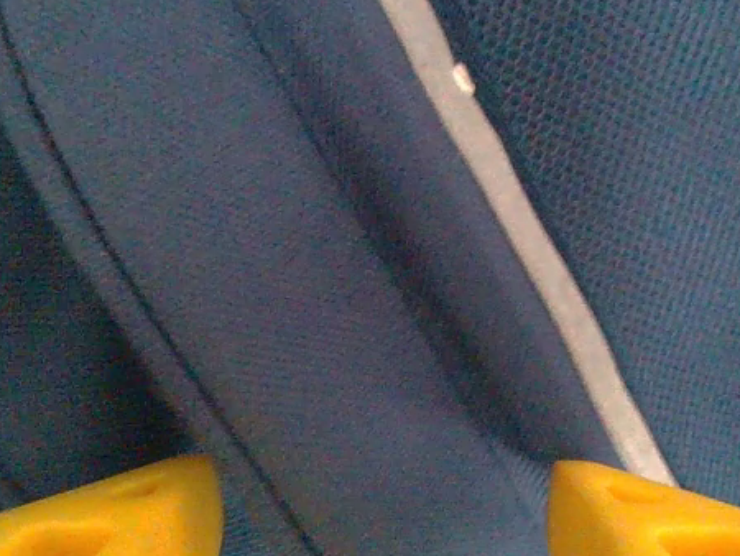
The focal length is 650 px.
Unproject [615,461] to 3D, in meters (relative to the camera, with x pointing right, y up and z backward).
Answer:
(0.038, -0.028, -0.100)

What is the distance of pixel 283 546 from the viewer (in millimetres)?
92

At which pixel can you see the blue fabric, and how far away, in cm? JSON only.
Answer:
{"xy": [357, 349], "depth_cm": 9.4}

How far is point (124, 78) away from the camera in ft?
0.263

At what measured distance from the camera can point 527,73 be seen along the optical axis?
84 millimetres

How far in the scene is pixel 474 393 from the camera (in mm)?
101

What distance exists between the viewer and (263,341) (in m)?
0.088

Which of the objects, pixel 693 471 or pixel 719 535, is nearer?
pixel 719 535

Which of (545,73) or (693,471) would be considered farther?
(693,471)

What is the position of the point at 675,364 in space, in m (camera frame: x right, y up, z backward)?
(0.048, -0.013, -0.100)

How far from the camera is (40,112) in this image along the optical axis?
77 millimetres

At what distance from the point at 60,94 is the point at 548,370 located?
0.247 feet

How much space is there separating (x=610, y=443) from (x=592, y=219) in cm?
3.5

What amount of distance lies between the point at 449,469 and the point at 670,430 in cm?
3.7

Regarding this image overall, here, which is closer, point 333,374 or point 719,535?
point 719,535

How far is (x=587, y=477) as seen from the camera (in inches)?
3.28

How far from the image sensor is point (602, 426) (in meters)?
0.099

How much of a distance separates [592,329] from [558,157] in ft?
0.086
